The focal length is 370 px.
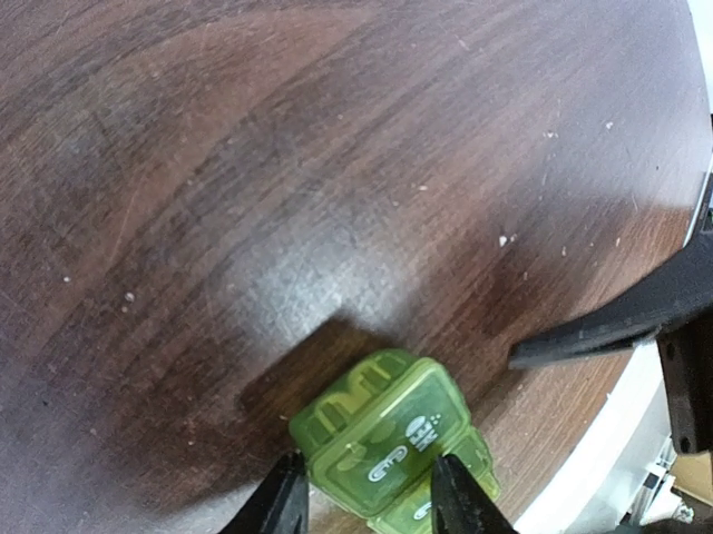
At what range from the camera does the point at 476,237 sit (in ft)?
0.378

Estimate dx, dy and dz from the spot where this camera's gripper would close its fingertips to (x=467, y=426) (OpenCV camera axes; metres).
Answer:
(0.026, -0.013, 0.000)

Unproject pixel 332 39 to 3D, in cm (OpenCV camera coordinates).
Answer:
(-0.8, -5.8, 7.8)

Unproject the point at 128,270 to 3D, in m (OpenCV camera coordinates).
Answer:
(-0.049, -0.002, 0.067)

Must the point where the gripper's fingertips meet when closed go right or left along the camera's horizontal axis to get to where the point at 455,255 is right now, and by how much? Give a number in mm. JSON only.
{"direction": "right", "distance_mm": 26}

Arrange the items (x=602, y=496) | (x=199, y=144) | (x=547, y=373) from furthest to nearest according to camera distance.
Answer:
(x=602, y=496)
(x=547, y=373)
(x=199, y=144)

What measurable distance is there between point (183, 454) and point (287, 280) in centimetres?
5.3

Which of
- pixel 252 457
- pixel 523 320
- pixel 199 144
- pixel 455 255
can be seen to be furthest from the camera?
pixel 523 320

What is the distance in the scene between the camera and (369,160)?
0.297 ft

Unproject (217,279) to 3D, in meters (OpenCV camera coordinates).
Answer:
(-0.033, 0.000, 0.078)

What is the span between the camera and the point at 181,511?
0.082 m

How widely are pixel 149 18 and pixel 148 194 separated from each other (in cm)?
3.9

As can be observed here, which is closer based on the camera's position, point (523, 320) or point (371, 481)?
point (371, 481)

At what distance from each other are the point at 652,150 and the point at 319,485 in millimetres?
268

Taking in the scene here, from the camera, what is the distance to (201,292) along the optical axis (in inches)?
3.01

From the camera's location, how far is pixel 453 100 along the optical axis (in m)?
0.100

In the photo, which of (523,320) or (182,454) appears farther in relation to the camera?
(523,320)

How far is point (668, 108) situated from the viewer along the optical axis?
207mm

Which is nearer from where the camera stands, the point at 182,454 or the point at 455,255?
the point at 182,454

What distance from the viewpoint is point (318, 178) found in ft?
0.278

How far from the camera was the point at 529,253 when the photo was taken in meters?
0.132

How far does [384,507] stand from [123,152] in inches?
4.02

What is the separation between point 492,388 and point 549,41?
0.467ft

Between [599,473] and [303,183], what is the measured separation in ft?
1.171

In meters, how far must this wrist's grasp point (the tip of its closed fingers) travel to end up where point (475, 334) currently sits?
0.059

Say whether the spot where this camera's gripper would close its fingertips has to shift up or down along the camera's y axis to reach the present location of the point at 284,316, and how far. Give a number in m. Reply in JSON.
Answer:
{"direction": "up", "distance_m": 0.044}

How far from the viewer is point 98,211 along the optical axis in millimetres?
62
